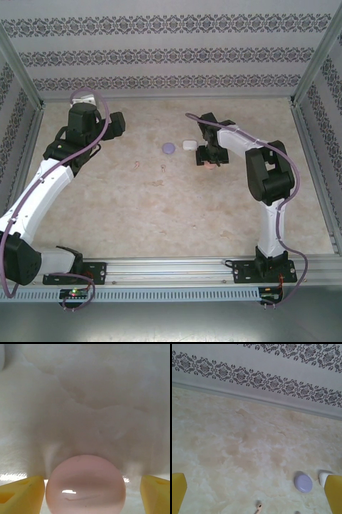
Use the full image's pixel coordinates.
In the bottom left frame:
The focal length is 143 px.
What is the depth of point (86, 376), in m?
0.081
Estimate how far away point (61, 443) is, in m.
0.092
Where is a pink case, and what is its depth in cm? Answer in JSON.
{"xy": [85, 492], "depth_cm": 7.9}
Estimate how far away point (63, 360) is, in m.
0.079
